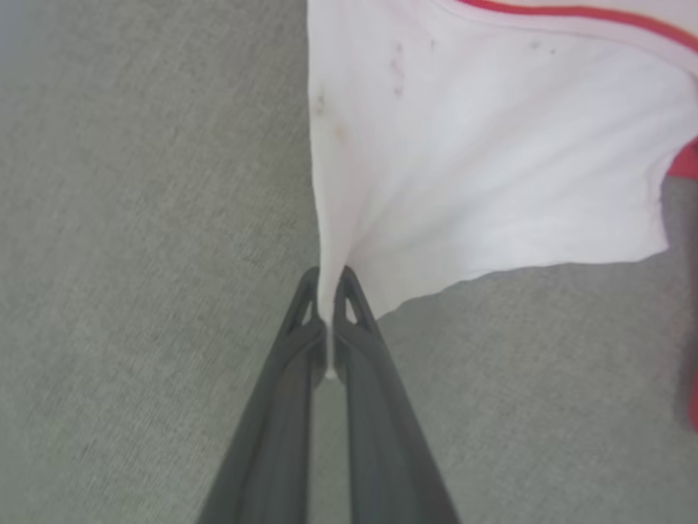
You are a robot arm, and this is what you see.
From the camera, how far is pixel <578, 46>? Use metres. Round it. About 0.13 m
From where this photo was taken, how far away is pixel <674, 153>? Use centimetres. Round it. About 13 cm
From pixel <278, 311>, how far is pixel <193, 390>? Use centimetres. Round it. About 5 cm
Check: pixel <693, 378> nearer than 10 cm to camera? No
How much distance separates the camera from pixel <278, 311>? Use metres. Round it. About 0.15 m
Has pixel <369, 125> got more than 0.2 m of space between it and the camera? No
